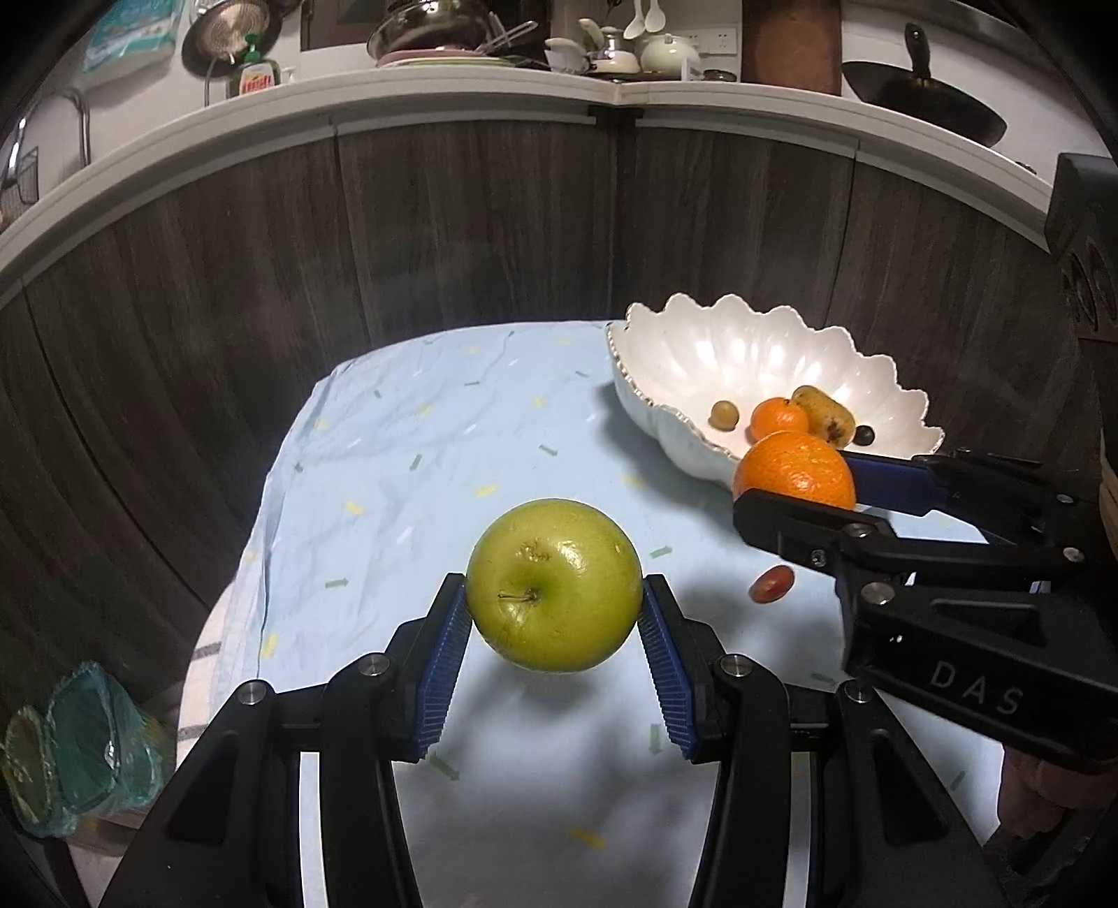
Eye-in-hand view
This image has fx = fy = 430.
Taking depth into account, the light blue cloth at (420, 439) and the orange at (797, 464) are 27 cm apart.
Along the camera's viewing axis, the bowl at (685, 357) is 39 cm out.
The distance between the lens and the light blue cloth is 32 cm.
